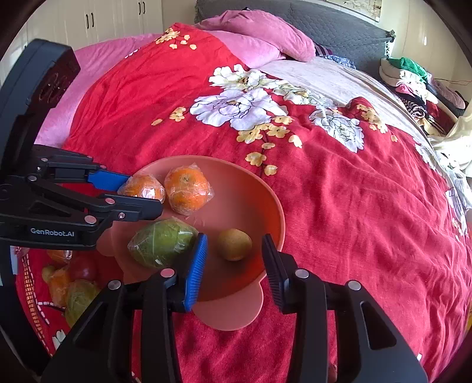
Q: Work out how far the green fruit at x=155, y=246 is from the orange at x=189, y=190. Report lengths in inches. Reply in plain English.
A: The straight-line distance between the green fruit at x=155, y=246 and the orange at x=189, y=190 is 2.3 in.
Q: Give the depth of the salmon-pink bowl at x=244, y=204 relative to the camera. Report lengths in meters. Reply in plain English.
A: In camera coordinates, the salmon-pink bowl at x=244, y=204 has a depth of 0.160 m.
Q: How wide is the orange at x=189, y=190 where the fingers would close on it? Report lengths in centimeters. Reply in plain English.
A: To grasp the orange at x=189, y=190, the gripper must open about 3.8 cm.
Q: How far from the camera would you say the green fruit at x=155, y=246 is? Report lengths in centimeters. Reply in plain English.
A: The green fruit at x=155, y=246 has a depth from the camera of 10.6 cm.
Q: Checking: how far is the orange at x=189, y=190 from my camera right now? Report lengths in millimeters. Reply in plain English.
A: The orange at x=189, y=190 has a depth from the camera of 148 mm.
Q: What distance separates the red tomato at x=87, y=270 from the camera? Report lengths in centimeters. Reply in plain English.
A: The red tomato at x=87, y=270 sits 11.2 cm from the camera.
